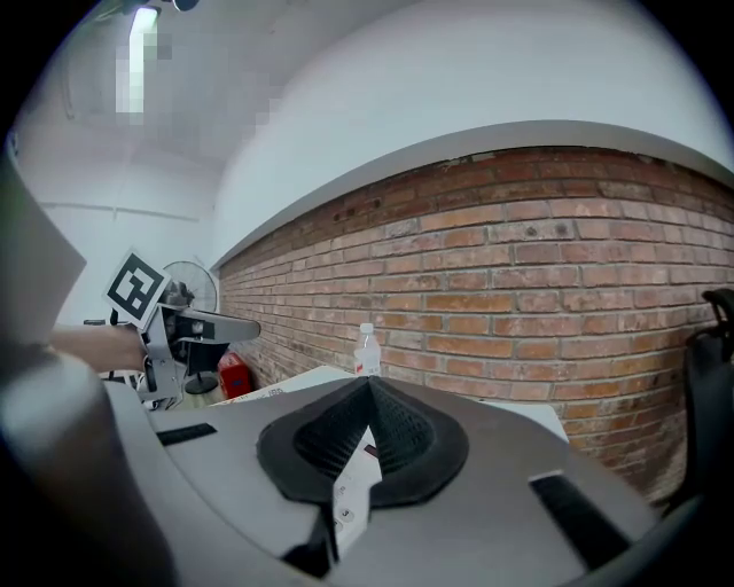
the surface at (287, 402) observed depth = 7.4 cm
the surface at (502, 276) observed depth = 37.5 cm
the surface at (254, 376) observed depth = 124.5 cm
the surface at (311, 305) observed depth = 77.0 cm
the surface at (407, 433) observed depth = 6.8 cm
the surface at (403, 338) observed depth = 52.6 cm
